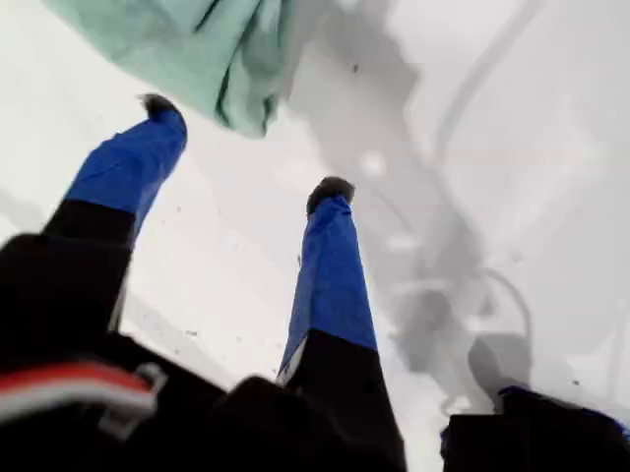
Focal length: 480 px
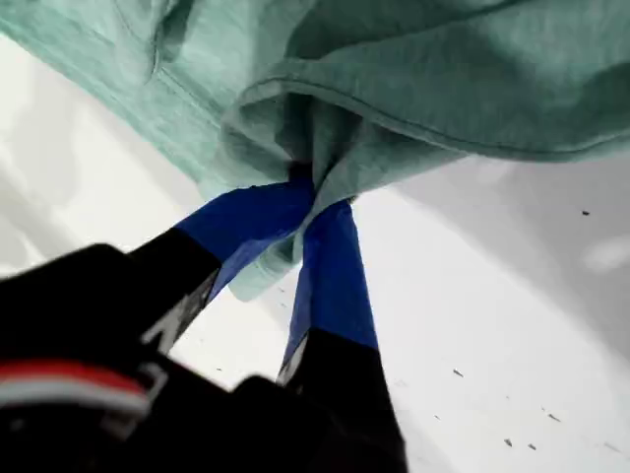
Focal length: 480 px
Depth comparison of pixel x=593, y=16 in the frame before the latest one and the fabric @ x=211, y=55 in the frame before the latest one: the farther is the fabric @ x=211, y=55 in the frame before the latest one.
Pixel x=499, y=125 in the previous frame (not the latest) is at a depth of 23 cm.
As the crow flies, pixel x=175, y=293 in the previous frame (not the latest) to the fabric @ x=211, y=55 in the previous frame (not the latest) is 21 cm.
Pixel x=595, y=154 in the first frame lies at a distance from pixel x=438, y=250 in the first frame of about 9 cm.
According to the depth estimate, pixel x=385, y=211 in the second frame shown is 17 cm from the camera.
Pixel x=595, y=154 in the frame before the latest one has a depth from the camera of 21 cm.
